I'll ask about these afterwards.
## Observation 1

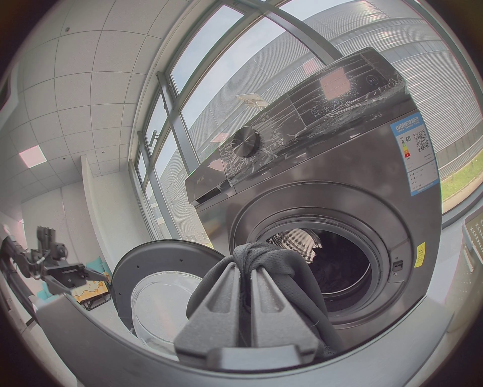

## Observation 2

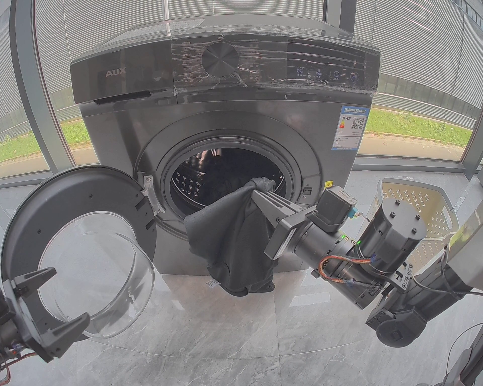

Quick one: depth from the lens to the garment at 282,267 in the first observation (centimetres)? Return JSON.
{"answer_cm": 7}
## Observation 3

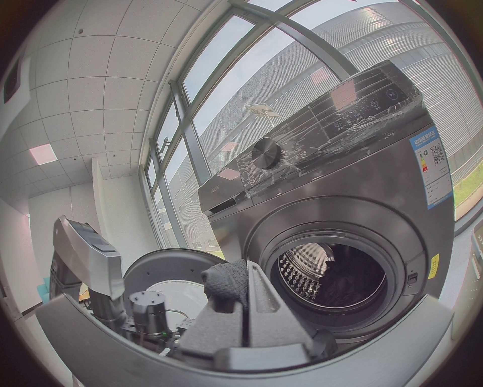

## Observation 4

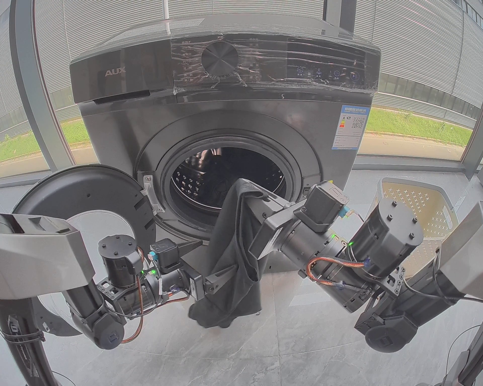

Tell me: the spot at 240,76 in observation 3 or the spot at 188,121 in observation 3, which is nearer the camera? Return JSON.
{"answer": "spot at 240,76 in observation 3"}
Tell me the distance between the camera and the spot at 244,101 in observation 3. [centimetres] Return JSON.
{"answer_cm": 102}
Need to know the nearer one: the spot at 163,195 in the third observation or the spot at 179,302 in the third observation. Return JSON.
{"answer": "spot at 179,302 in the third observation"}
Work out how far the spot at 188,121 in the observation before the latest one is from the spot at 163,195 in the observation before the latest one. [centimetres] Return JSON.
{"answer_cm": 155}
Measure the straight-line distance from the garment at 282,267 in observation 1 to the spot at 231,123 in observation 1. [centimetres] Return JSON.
{"answer_cm": 119}
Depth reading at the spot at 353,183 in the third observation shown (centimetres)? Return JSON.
{"answer_cm": 16}
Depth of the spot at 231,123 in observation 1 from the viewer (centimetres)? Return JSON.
{"answer_cm": 106}
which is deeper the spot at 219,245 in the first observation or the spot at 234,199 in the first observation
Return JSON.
{"answer": "spot at 219,245 in the first observation"}
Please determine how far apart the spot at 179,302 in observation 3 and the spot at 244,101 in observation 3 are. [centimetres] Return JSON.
{"answer_cm": 135}
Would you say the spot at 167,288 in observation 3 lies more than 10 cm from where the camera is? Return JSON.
{"answer": true}
